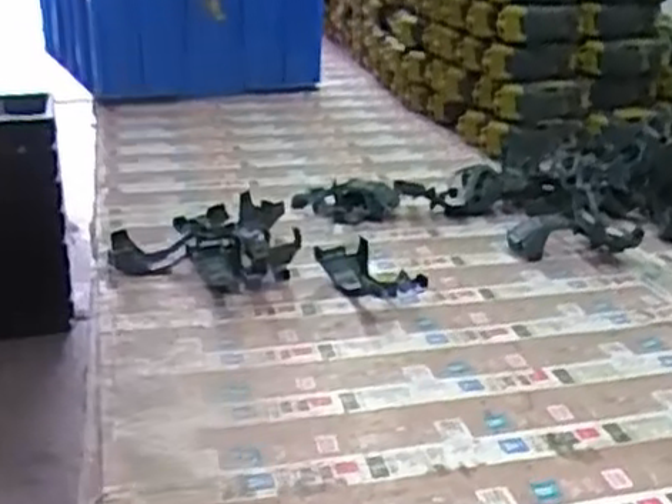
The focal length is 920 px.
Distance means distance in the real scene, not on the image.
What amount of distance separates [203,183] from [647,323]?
0.699 meters

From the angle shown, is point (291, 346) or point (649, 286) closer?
point (291, 346)

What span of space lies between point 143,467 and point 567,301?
481 mm

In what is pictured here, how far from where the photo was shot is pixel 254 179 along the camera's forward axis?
1.372 metres

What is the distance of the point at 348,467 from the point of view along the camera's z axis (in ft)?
2.192

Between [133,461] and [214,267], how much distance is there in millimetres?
362

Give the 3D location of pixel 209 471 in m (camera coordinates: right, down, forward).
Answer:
(-0.089, 0.156, 0.663)

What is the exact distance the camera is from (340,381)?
79.3cm

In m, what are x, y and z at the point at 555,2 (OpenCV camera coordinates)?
(0.376, -0.429, 1.549)

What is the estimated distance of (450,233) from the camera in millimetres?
1178

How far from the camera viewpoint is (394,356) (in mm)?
841

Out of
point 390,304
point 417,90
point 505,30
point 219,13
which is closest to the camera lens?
point 390,304

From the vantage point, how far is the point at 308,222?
117.9cm

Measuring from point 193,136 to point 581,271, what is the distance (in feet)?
2.742

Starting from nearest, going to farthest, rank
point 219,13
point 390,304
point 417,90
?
point 390,304 → point 417,90 → point 219,13

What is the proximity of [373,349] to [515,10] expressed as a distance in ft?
2.729

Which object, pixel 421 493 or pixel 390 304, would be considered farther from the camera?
pixel 390 304

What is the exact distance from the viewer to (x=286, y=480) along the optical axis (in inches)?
25.75

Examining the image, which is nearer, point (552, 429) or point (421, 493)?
point (421, 493)

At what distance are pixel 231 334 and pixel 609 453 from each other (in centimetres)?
38.0

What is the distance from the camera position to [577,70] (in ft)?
5.130

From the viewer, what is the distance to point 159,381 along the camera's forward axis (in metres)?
0.795

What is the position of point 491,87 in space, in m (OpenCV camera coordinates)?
(0.259, -0.274, 1.518)
